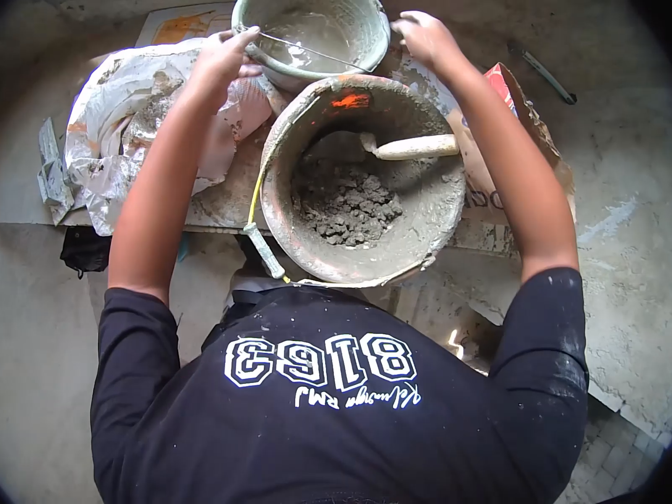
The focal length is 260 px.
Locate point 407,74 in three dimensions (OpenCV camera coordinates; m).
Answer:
(0.171, -0.406, 0.476)

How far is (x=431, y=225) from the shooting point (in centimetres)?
38.6

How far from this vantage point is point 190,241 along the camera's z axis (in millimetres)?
1239

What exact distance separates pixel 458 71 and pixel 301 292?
364 millimetres

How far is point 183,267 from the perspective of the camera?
4.146 feet

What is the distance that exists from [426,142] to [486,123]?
0.115 meters

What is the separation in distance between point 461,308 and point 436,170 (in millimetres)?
1718

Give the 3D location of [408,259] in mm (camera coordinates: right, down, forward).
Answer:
(105, 10, 368)

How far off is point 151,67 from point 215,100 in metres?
0.208

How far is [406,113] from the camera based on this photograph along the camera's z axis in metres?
0.343

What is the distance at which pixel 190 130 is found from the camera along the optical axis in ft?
0.725

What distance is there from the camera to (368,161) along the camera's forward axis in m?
0.475

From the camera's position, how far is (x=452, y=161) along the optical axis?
34.9 centimetres

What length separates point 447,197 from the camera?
1.209 feet

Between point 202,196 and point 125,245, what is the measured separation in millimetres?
250

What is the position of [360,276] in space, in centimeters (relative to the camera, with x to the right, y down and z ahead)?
(3.3, 3.3, 34.5)

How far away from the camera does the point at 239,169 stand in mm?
449
